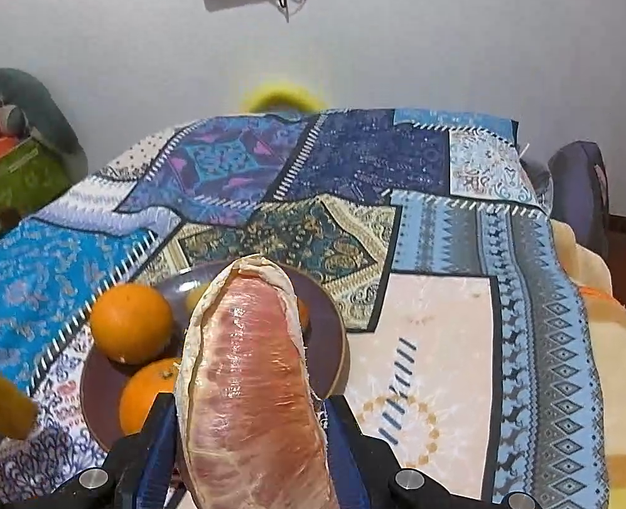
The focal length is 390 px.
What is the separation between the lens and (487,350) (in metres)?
0.249

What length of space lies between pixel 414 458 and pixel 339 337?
91 millimetres

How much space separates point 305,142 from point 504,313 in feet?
1.273

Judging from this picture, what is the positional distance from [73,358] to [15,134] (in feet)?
4.878

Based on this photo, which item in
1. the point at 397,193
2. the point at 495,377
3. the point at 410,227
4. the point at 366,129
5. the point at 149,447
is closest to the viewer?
the point at 149,447

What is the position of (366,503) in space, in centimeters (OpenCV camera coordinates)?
(1.3, 5.0, 6.8)

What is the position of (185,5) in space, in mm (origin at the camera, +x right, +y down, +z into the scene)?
(-386, -880, 1093)

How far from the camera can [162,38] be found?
45.99 inches

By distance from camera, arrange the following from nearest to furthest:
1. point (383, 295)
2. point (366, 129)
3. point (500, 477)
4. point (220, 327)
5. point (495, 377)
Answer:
point (220, 327) → point (500, 477) → point (495, 377) → point (383, 295) → point (366, 129)

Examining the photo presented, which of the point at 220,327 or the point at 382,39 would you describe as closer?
the point at 220,327

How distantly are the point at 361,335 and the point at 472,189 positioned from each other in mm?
254

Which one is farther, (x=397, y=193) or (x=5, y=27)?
(x=5, y=27)

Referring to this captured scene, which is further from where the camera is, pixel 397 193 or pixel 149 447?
pixel 397 193

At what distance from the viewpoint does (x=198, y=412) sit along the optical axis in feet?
0.308

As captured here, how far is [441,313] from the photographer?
284mm

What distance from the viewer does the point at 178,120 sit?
135.5 cm

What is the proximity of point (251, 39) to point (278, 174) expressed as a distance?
922mm

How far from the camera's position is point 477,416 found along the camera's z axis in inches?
8.33

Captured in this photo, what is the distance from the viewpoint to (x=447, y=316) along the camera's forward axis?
0.280 metres

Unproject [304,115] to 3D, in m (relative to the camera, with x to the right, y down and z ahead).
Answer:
(-0.008, -0.234, 0.630)

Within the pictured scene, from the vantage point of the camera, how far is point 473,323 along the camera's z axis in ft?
0.886

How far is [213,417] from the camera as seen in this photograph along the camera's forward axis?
9.3 centimetres

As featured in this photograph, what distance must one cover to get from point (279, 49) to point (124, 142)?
0.735 metres
